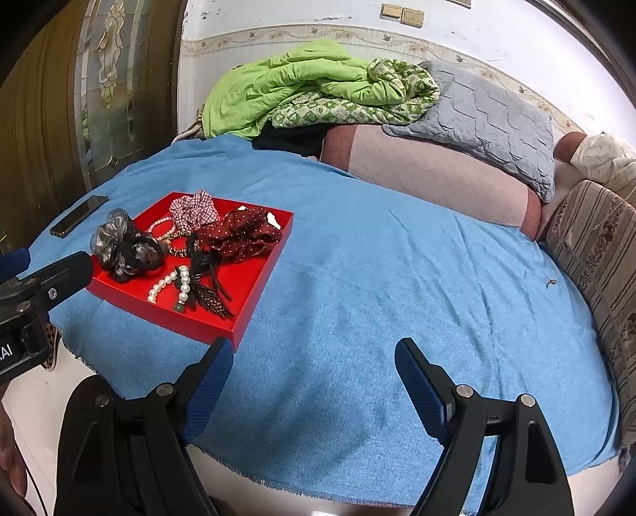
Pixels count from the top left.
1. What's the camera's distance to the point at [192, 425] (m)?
The point at [192, 425] sits about 0.06 metres away.
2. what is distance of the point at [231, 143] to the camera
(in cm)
I'd say 67 centimetres.
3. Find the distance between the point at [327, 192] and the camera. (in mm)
Around 537 millimetres.
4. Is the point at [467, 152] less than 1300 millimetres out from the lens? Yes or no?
yes
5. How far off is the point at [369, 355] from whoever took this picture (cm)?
23 centimetres from the camera.
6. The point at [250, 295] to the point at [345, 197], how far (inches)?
That's roughly 15 inches.
